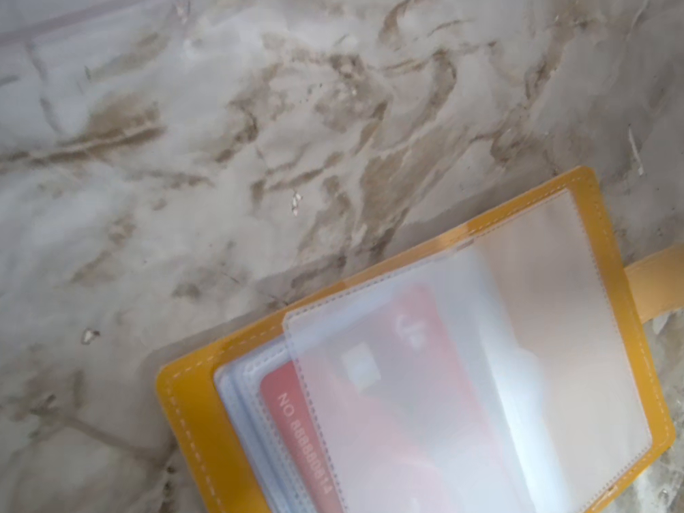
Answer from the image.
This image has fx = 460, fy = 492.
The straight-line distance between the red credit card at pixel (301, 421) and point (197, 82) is 91 mm.
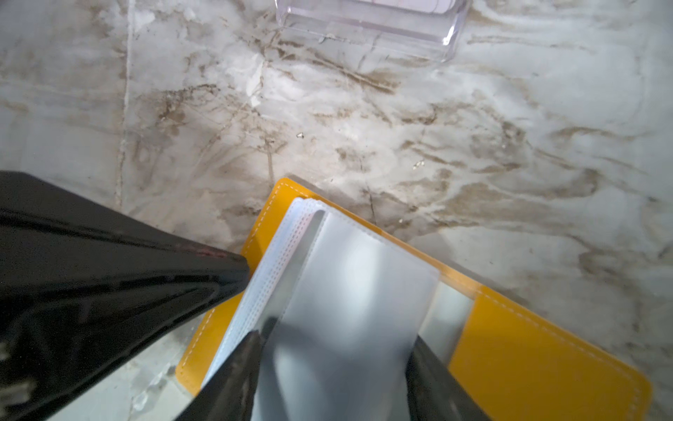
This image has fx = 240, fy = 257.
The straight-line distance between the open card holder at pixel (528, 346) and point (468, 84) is 112 mm.
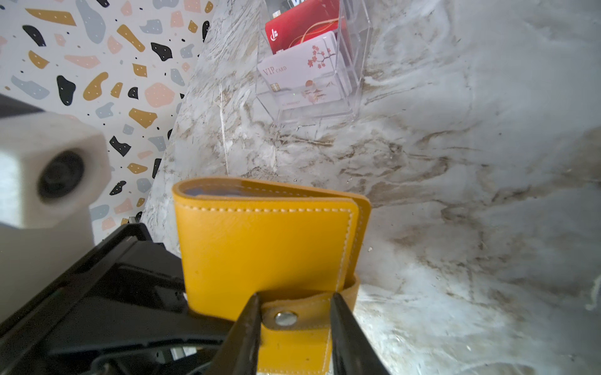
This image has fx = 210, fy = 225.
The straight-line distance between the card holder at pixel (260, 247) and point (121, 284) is 91 mm.
